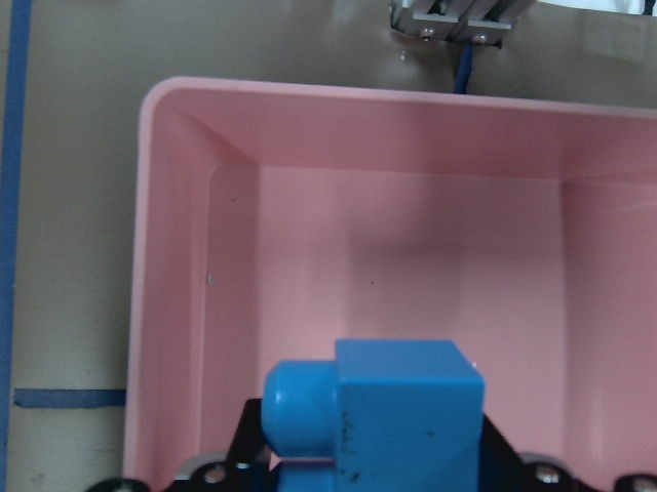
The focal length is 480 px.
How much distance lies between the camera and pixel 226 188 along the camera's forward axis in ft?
0.88

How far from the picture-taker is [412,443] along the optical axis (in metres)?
0.12

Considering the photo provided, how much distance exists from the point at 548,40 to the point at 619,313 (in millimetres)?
175

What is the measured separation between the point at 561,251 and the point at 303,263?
0.517 feet

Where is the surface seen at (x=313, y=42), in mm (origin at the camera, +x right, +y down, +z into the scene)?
(-10, -120, 277)

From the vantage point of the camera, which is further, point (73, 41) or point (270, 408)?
point (73, 41)

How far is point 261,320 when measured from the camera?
0.27 metres

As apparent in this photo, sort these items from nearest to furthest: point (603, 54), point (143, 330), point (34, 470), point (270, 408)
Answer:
1. point (270, 408)
2. point (143, 330)
3. point (34, 470)
4. point (603, 54)

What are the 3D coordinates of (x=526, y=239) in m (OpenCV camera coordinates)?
(0.118, -0.005, 0.288)

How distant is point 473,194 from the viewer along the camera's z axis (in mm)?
285

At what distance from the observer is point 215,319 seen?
10.33 inches

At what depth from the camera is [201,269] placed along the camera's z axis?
0.26m

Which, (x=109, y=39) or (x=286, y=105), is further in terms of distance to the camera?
(x=109, y=39)

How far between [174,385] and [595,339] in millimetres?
247

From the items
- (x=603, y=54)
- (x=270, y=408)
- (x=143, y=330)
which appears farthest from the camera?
(x=603, y=54)

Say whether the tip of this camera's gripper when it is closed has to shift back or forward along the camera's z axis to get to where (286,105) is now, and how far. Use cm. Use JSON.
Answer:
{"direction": "forward", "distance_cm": 2.2}

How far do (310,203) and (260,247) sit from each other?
38 millimetres

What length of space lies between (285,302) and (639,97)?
0.844ft

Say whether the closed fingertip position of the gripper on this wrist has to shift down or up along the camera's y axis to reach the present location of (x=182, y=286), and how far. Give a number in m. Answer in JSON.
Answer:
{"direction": "up", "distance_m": 0.040}

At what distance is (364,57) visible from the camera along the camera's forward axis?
11.03 inches

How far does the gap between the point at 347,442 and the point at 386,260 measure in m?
0.17

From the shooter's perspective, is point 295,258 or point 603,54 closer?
point 295,258

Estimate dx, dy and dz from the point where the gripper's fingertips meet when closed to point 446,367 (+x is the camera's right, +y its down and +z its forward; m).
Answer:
(0.018, -0.026, -0.034)

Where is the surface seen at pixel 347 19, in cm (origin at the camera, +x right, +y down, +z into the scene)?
(1.0, -13.4, 27.9)

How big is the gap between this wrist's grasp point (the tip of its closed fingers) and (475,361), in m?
0.14

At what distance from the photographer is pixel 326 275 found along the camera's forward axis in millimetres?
272

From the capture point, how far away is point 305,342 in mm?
268
